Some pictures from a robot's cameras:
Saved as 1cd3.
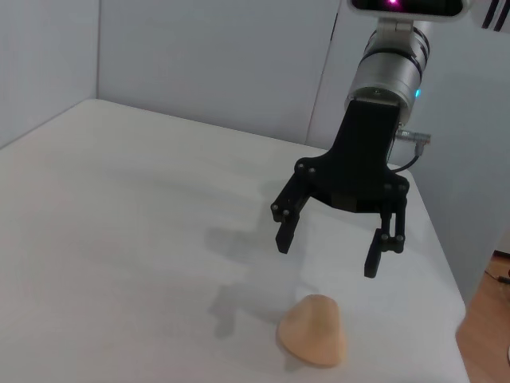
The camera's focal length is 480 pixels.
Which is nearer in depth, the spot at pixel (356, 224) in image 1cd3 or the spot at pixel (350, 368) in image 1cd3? The spot at pixel (350, 368) in image 1cd3 is in front.
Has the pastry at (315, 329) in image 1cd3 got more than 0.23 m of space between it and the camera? yes
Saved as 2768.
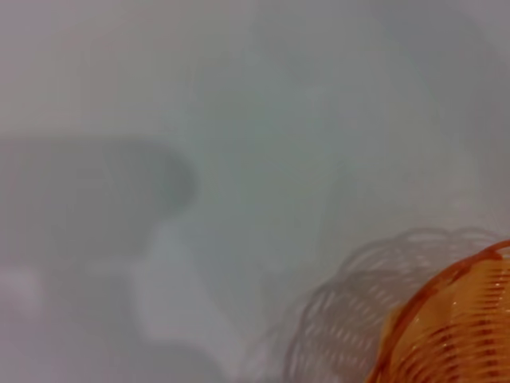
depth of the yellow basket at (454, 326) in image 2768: 0.205 m or so.
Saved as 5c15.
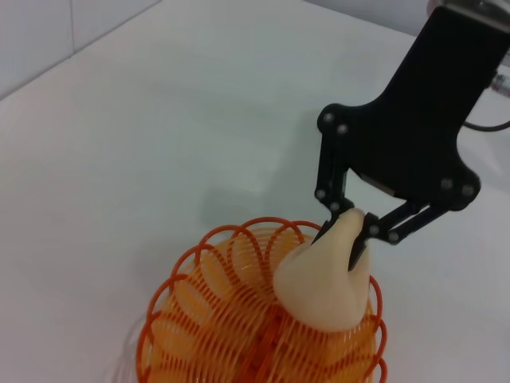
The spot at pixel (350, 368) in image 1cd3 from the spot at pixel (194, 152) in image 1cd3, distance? Approximately 0.426 m.
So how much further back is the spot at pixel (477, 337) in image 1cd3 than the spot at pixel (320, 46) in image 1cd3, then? My estimate is 0.636 m.
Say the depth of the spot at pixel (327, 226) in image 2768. It's about 0.223 m away.
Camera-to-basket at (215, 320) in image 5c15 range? Depth: 0.312 m.
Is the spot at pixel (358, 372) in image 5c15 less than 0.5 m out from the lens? yes
